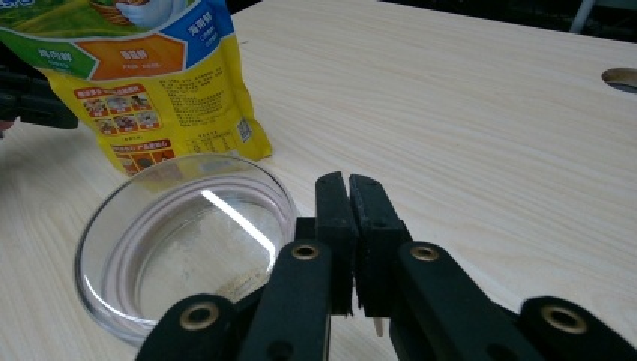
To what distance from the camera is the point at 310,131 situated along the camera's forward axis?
32.0 centimetres

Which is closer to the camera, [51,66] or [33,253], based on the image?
[51,66]

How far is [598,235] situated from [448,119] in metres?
0.149

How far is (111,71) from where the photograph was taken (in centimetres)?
21.7

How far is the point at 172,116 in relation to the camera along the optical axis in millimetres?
247

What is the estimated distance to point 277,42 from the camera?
0.466 meters

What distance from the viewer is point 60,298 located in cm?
22.3

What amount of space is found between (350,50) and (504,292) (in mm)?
339

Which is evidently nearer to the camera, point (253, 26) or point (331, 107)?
point (331, 107)

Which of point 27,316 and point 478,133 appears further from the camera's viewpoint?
point 478,133

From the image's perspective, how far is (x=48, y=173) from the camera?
12.49 inches

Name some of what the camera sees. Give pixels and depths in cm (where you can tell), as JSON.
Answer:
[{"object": "pouch", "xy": [150, 74], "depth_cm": 22.0}, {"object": "jar", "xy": [187, 241]}]

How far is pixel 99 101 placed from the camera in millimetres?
234

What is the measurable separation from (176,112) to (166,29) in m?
0.062

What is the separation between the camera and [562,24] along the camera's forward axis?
1.700m

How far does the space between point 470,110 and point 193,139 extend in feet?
0.851

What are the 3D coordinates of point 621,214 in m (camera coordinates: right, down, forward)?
(0.210, 0.024, 0.225)

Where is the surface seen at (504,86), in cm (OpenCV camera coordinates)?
(19.6, -9.8, 34.1)
